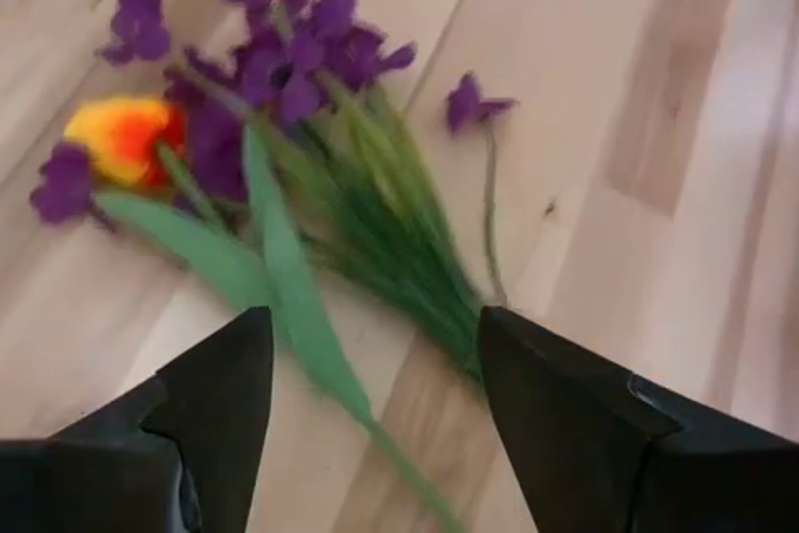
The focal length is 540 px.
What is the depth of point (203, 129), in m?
0.190
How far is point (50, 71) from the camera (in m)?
0.213
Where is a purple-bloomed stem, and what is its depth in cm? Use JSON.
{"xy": [288, 38], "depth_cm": 19.4}
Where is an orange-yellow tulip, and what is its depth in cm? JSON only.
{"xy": [124, 134], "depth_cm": 18.0}
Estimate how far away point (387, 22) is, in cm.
24.8
